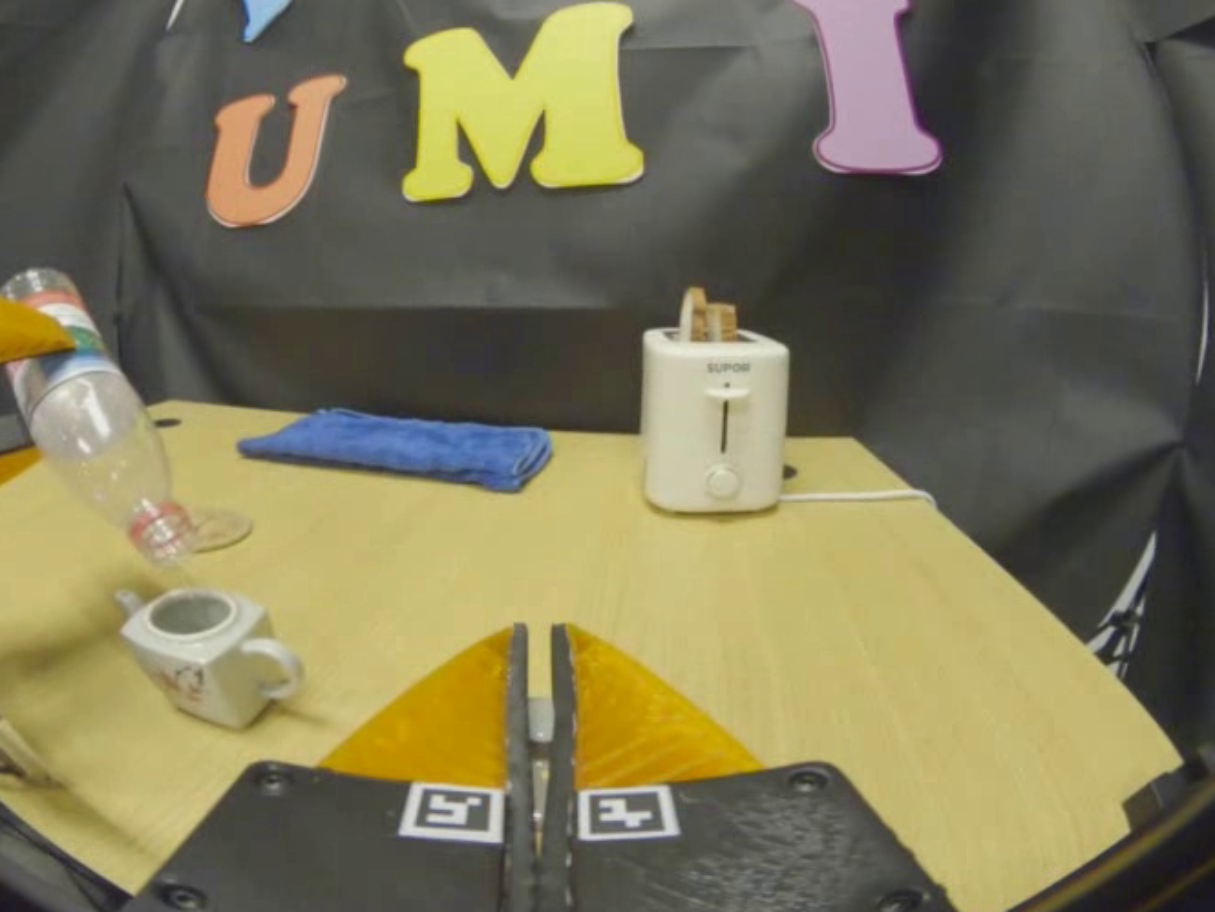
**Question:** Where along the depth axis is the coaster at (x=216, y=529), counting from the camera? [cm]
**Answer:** The camera is 41.3 cm from the coaster at (x=216, y=529).

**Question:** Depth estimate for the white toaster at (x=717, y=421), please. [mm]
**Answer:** It's about 452 mm away.

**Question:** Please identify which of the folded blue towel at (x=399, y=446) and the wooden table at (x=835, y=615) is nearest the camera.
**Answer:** The nearer one is the wooden table.

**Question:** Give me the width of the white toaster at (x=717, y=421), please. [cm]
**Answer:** I'd put it at 12.0 cm.

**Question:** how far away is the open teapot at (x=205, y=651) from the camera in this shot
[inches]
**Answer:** The open teapot at (x=205, y=651) sits about 7.2 in away.

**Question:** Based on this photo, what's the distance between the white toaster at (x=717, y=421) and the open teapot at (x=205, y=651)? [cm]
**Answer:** I get 39.6 cm.

